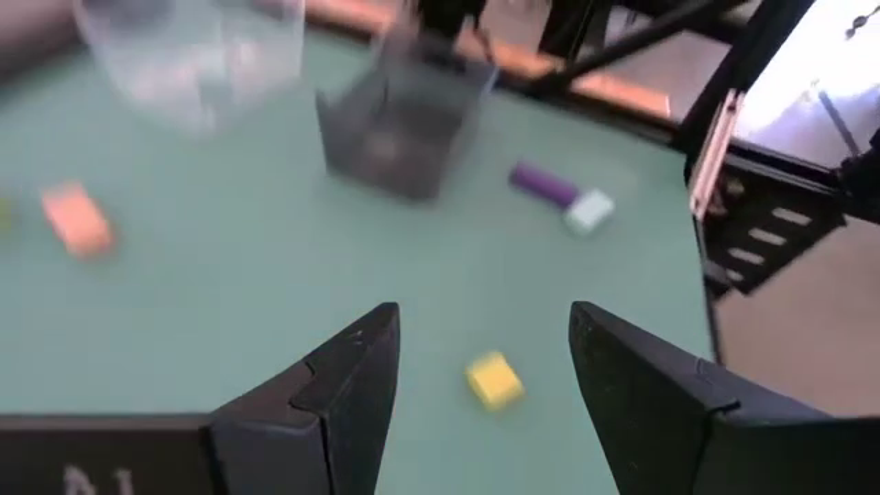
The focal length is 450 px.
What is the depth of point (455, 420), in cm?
32.0
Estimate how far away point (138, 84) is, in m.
0.435
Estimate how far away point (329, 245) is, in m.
0.398
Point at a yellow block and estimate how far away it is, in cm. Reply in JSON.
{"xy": [497, 385], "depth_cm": 32.3}
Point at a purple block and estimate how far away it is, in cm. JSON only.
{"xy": [536, 180], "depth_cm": 48.5}
